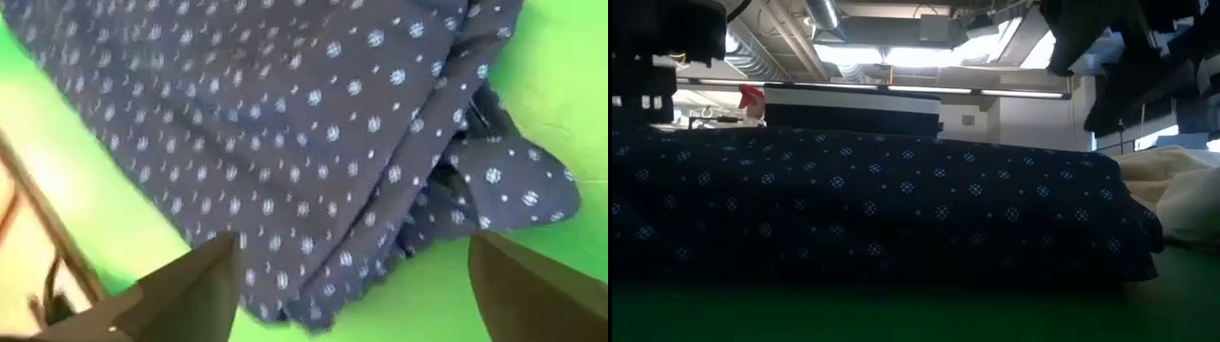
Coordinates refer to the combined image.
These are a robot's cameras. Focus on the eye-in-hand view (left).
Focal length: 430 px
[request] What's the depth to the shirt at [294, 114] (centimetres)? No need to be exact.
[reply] approx. 21 cm
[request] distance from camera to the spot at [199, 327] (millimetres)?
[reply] approx. 75 mm
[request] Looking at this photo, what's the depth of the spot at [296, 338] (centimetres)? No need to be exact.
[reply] approx. 25 cm
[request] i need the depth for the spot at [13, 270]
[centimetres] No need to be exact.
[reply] approx. 40 cm
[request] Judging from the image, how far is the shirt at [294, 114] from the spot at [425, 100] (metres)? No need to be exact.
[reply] approx. 0.06 m
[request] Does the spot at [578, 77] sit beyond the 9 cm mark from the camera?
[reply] yes
